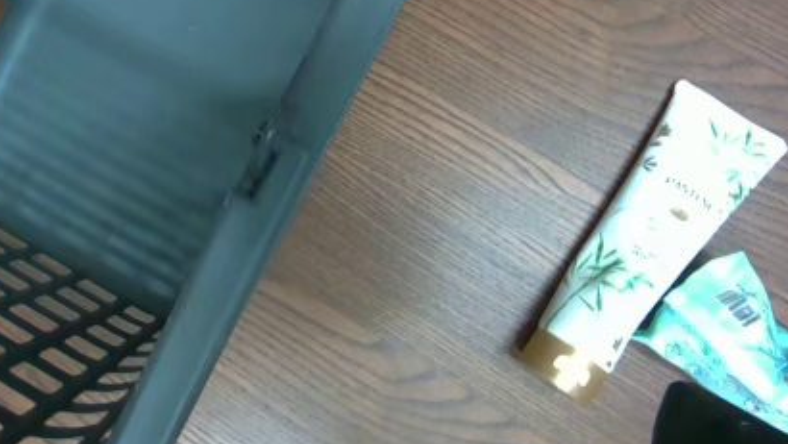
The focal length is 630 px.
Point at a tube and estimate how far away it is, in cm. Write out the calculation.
Pixel: (710, 154)
Edges: (564, 389), (733, 112)
Apparent span = sqrt((733 - 564)^2 + (389 - 112)^2) = 324 px
Actual span ≈ 21.1 cm
Depth = focal length * actual span / apparent span = 630 * 21.1 / 324 = 41.0 cm
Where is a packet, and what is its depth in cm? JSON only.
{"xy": [715, 331], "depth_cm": 37.8}
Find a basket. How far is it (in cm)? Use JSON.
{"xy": [39, 39], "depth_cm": 46.3}
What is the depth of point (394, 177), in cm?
43.2
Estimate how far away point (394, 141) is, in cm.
43.3
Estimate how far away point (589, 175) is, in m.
0.417
